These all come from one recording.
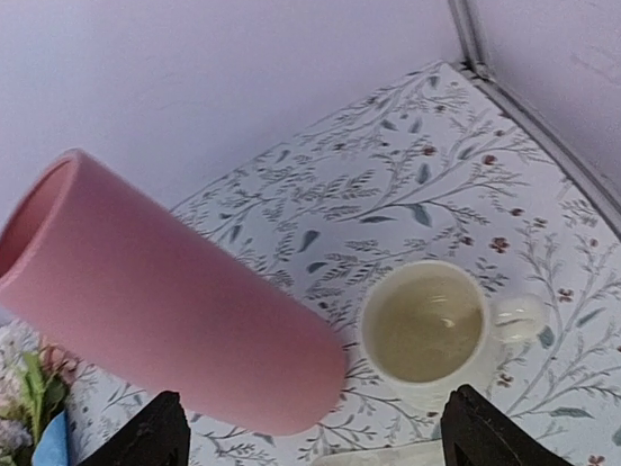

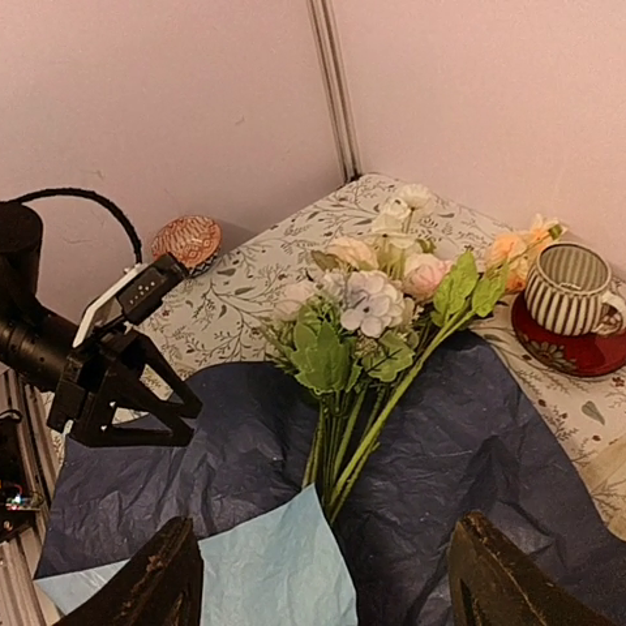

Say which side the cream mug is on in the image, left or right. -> right
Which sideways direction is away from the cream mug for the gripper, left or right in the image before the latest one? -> left
